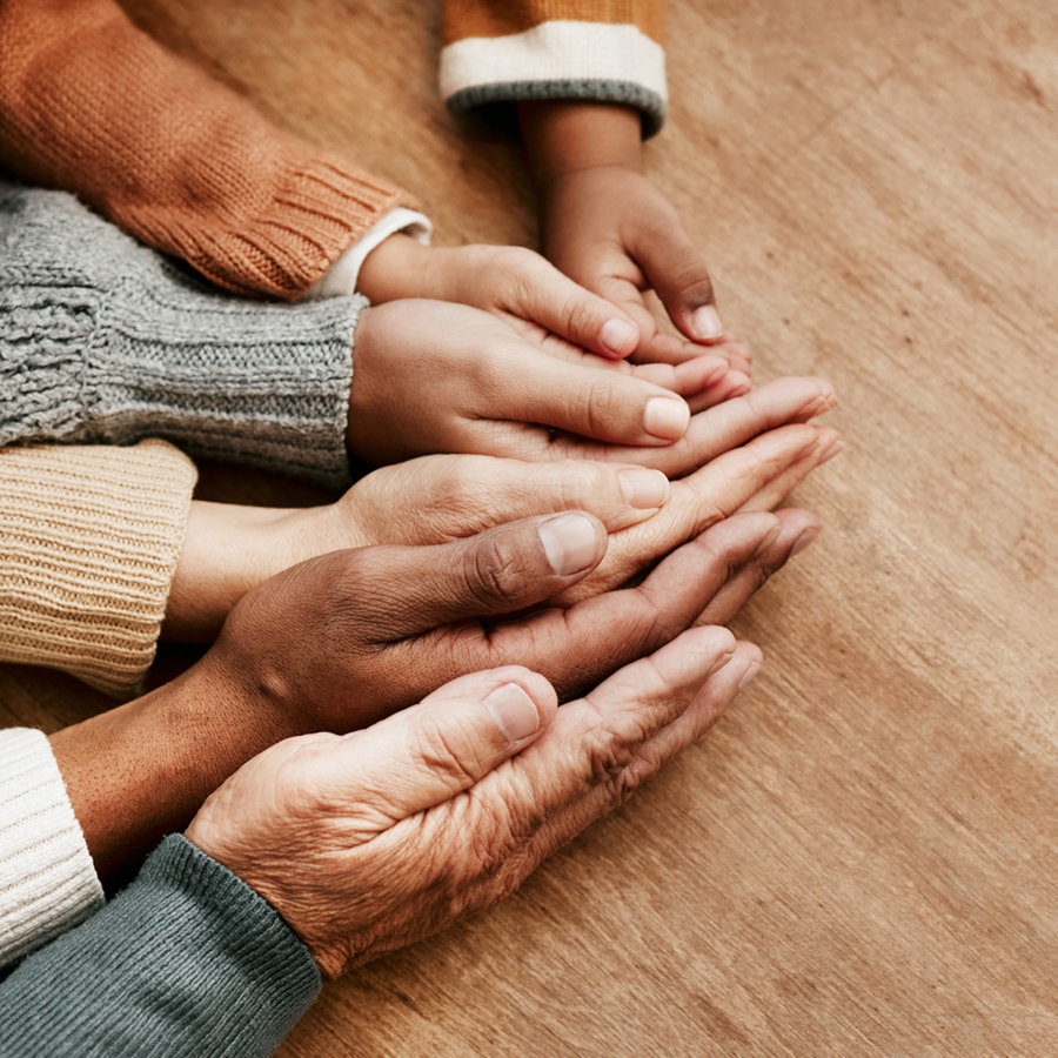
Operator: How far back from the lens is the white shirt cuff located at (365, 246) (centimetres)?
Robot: Approximately 50.5 cm
